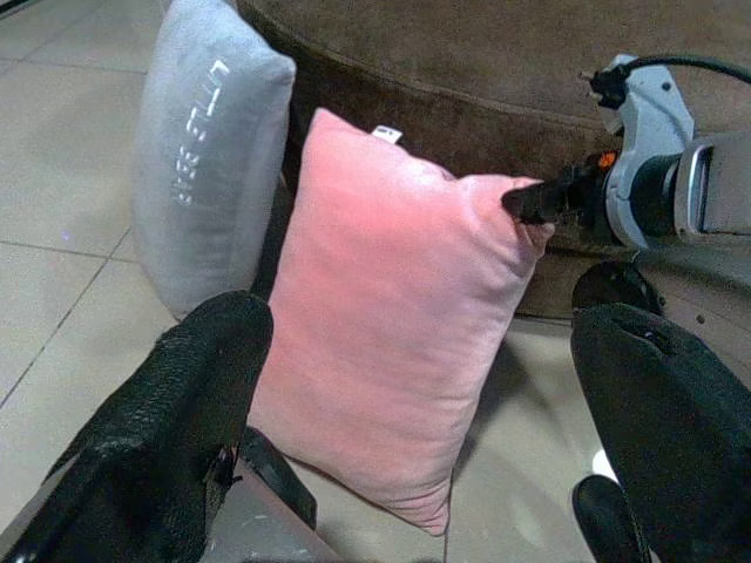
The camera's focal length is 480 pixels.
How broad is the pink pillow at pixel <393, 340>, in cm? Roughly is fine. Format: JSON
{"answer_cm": 24}

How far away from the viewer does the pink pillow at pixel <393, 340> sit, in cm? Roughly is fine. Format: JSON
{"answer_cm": 45}

